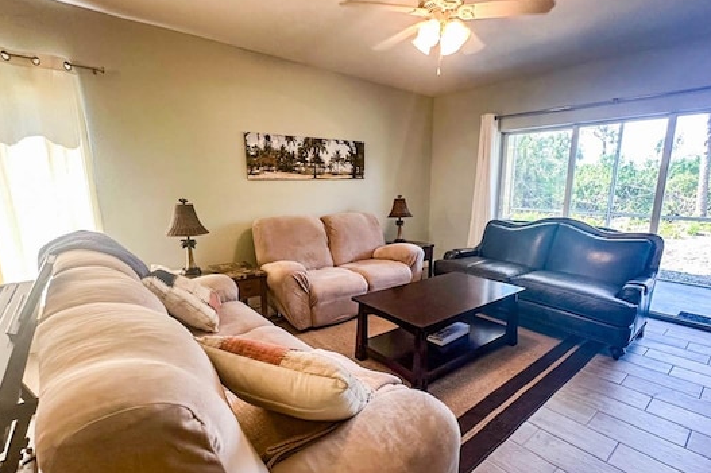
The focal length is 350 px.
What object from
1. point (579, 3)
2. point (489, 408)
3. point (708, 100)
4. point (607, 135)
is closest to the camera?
point (489, 408)

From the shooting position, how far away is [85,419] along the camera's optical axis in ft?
1.75

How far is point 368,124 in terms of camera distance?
170 inches

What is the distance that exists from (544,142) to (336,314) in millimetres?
3044

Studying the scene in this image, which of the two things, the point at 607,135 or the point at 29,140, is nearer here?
the point at 29,140

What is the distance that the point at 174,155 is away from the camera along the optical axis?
3114mm

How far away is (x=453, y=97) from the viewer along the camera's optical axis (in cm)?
465

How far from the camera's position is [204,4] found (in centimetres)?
256

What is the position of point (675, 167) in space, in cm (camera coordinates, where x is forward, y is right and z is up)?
(306, 293, 62)

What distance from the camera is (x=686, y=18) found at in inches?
95.5

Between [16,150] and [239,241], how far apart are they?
161cm

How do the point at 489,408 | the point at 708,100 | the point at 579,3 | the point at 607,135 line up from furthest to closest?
the point at 607,135 > the point at 708,100 > the point at 579,3 > the point at 489,408

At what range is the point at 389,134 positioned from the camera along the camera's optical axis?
4.53m

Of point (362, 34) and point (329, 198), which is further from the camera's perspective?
point (329, 198)

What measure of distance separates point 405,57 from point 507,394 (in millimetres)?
3010

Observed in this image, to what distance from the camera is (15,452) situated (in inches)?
45.7

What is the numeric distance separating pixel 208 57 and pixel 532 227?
11.2 feet

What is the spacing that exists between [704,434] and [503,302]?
4.20 feet

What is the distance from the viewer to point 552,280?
2895 millimetres

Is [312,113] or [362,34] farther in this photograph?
[312,113]

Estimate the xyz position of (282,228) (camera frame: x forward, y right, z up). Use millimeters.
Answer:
(3489, -687, 66)

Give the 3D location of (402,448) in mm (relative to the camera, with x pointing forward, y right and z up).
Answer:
(934, 133, -585)

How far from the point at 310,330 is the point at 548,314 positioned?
199 cm
